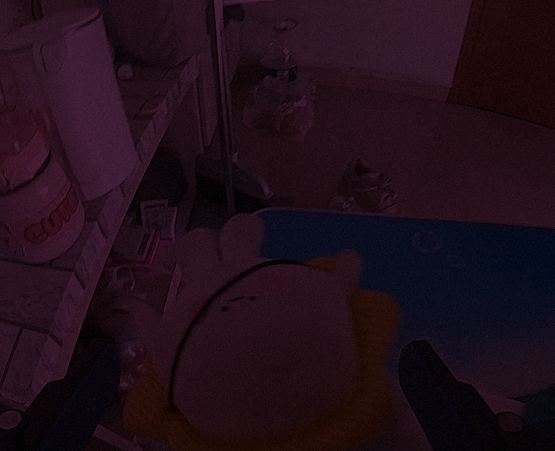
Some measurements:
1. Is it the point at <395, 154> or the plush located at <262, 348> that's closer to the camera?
plush located at <262, 348>
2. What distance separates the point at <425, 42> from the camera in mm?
1378
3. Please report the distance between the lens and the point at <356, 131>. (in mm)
1325
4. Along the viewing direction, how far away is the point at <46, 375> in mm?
281
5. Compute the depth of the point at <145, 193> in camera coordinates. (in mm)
883
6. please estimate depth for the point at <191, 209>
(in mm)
926
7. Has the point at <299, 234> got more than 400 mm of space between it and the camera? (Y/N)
N
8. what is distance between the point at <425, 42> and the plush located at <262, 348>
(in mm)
1661
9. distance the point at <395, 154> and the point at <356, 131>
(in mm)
178
